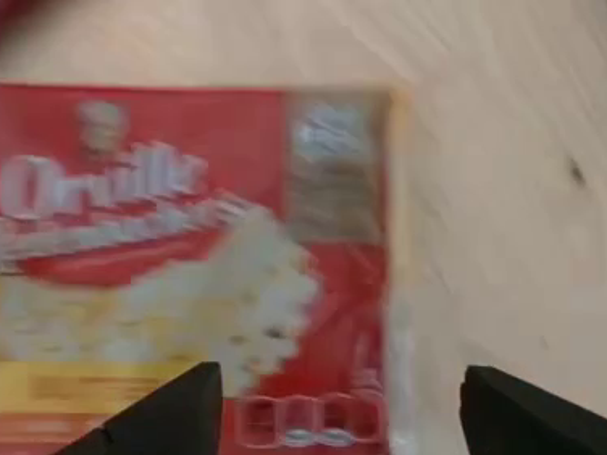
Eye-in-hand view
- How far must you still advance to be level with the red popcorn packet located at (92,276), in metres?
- 0.028 m
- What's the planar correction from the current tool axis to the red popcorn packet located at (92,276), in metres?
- left 0.060 m, then up 0.014 m
